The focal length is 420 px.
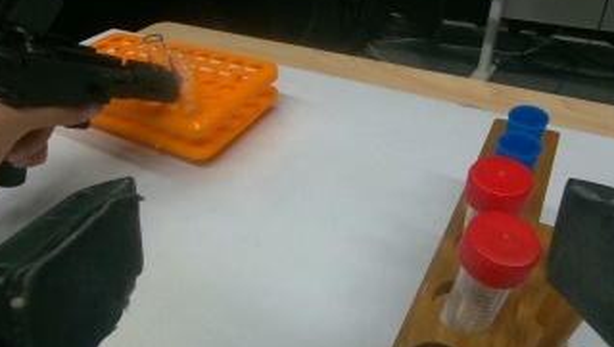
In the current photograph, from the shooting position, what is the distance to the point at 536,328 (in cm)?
22.0

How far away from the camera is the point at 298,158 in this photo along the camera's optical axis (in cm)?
36.9

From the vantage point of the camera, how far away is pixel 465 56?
187.9 cm

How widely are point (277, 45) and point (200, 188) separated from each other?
335 mm

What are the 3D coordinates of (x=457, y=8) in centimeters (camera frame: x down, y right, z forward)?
(-80.6, 73.4, 203.1)

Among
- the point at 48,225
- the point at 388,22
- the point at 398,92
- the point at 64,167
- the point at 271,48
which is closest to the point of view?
the point at 48,225

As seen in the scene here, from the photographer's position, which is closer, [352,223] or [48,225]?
[48,225]

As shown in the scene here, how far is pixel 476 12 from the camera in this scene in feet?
6.596

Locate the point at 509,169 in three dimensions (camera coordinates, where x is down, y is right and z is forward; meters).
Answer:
(-0.001, 0.069, 0.143)

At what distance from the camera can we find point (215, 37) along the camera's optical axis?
649 millimetres

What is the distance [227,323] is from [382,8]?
207.0 cm

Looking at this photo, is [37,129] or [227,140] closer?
[37,129]

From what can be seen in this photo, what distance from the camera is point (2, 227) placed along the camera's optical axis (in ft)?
1.061

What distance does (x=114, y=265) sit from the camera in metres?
0.076

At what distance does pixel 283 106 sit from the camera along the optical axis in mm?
438

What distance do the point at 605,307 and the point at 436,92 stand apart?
42.9 centimetres

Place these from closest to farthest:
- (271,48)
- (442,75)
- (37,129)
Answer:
(37,129) < (442,75) < (271,48)

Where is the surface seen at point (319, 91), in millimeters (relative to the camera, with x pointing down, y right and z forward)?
(-91, 14, 459)

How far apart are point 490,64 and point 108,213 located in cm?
181.1

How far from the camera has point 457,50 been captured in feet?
6.290

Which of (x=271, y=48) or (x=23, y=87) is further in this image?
(x=271, y=48)

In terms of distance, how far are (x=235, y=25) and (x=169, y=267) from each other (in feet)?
5.256

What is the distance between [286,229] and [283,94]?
19.8 cm
